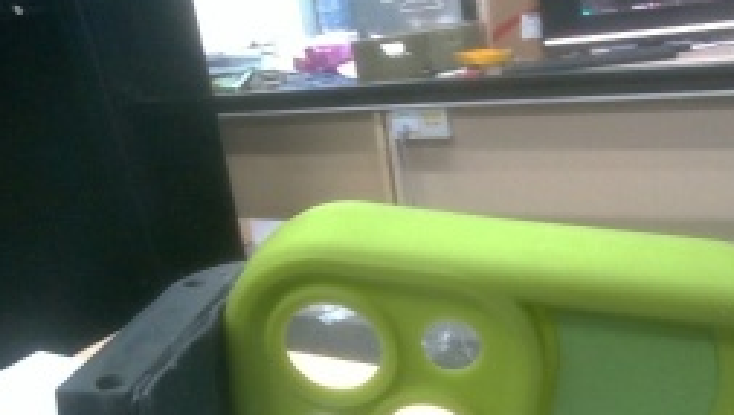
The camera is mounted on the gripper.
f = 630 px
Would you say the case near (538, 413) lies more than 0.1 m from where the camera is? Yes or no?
no
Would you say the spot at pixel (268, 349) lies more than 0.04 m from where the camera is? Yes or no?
yes
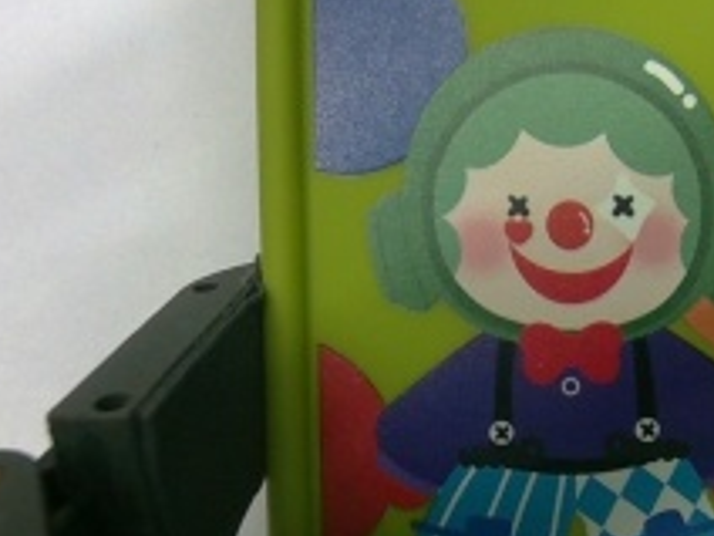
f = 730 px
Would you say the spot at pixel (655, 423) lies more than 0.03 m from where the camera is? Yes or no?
yes
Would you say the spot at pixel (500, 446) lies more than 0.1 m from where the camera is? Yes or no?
no
